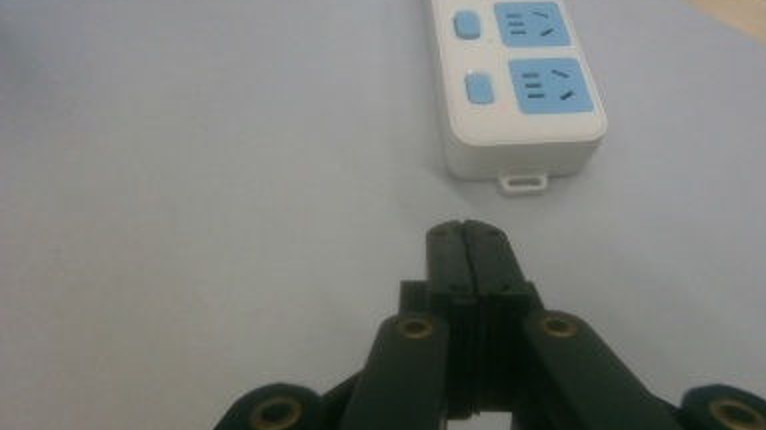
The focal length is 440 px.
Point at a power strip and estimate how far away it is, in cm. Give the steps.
Position in the image: (521, 73)
Edges: (441, 96), (588, 77)
Span in pixels = √((588 − 441)² + (96 − 77)²) = 148 px
Actual span ≈ 7.1 cm
Depth = focal length × actual span ÷ span in pixels = 440 × 7.1 ÷ 148 = 21.1 cm
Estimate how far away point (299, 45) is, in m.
0.249
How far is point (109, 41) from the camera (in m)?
0.243
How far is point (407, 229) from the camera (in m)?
0.197
